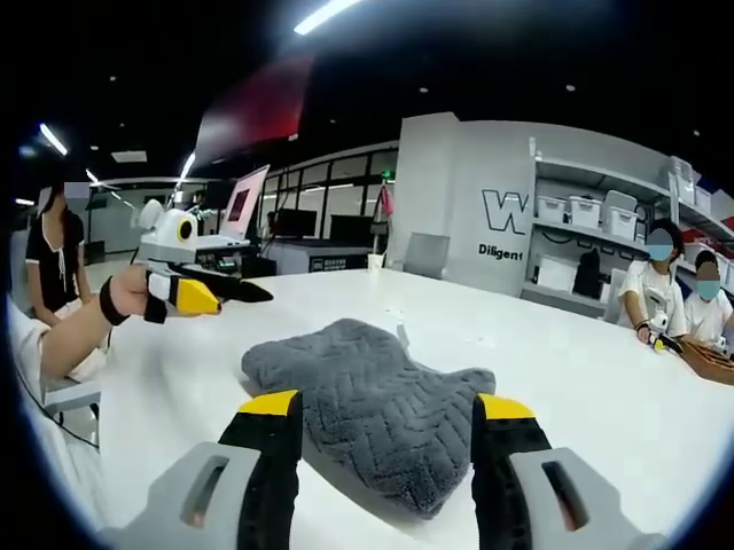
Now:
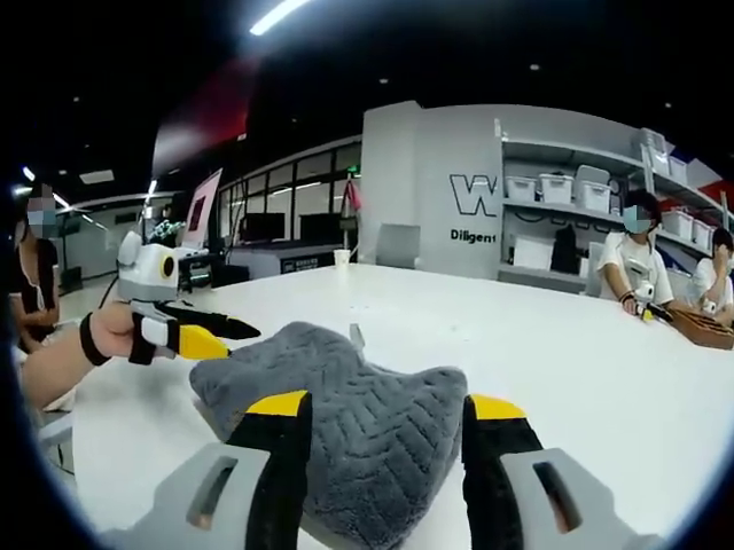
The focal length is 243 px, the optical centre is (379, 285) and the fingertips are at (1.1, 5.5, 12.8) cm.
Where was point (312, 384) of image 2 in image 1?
[369, 373]
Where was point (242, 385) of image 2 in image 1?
[299, 370]
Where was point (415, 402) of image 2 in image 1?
[457, 393]
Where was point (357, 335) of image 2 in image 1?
[402, 335]
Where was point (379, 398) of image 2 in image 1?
[423, 389]
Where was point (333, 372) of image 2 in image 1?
[385, 364]
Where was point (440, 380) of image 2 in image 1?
[474, 378]
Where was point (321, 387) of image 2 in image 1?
[376, 376]
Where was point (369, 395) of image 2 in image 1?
[415, 386]
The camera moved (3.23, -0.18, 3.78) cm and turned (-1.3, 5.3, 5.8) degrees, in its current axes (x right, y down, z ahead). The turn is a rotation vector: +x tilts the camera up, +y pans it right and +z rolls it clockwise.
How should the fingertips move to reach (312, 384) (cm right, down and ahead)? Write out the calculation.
Same point in image 1: (369, 373)
Lens distortion: too large to triangulate
Estimated depth ≈ 17.5 cm
Right of the camera ≈ -5.3 cm
Down from the camera ≈ 7.8 cm
From the fingertips = (right, down, depth) - fingertips = (-5.3, 7.8, 17.5) - (1.1, 5.5, 12.8) = (-6.4, 2.3, 4.7) cm
Is that point where the fingertips would close? no
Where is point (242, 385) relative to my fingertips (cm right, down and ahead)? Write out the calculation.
Same point in image 1: (299, 370)
Lens distortion: too large to triangulate
Estimated depth ≈ 16.8 cm
Right of the camera ≈ -11.5 cm
Down from the camera ≈ 8.4 cm
From the fingertips = (right, down, depth) - fingertips = (-11.5, 8.4, 16.8) - (1.1, 5.5, 12.8) = (-12.6, 2.9, 4.0) cm
Is that point where the fingertips would close? no
